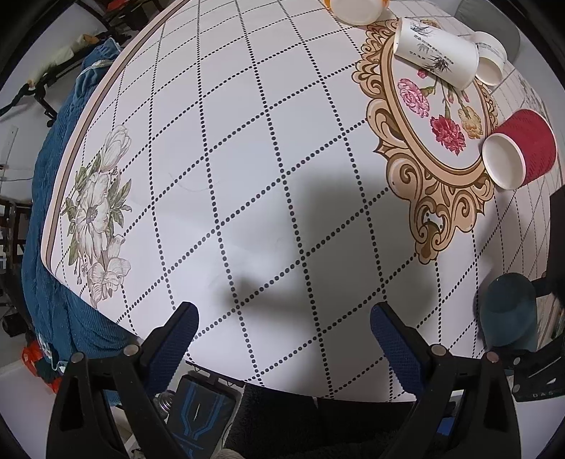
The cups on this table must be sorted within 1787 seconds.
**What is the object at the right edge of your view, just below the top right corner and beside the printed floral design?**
A red cup with a white inside

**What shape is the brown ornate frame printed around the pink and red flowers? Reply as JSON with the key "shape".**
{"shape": "oval"}

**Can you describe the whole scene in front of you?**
You are looking down at a table covered with a white cloth that has dotted diagonal lines and printed flowers. Several cups are grouped toward the upper right, and a dark bluish cup is near a black device at the lower right. Two black gripper fingers reach in from the bottom, and a blue fabric item hangs beyond the table's left edge.

**I'd like the distance from the camera to the ornate flower medallion at pixel <432, 115>. (in inches)**
9.0

**From pixel <232, 160>, how far is the white cloth at pixel <245, 139> in inches?**
1.1

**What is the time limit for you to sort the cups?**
1787 seconds

